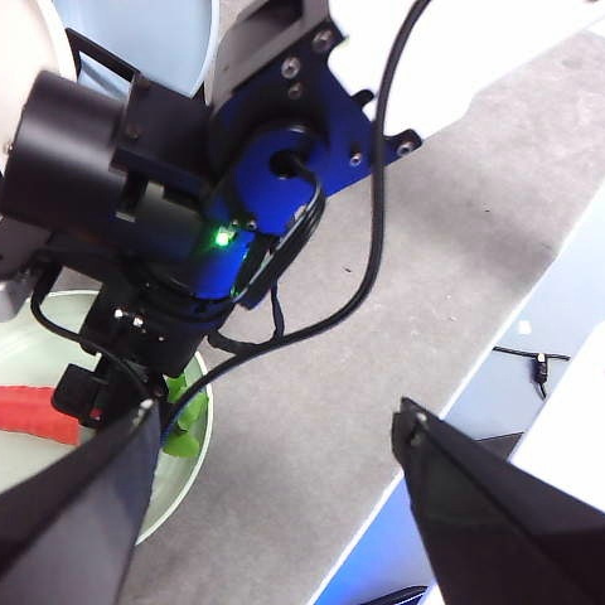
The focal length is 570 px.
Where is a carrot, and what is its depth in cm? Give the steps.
Position in the image: (8, 409)
Edge pixels: (5, 429), (14, 386)
Span in pixels = √((14 − 5)² + (429 − 386)²) = 44 px
Physical span ≈ 2.8 cm
Distance from the camera = focal length × physical span / span in pixels = 570 × 2.8 / 44 = 36.3 cm
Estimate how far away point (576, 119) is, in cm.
60.7
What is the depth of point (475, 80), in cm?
19.7
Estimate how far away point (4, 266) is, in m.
0.241
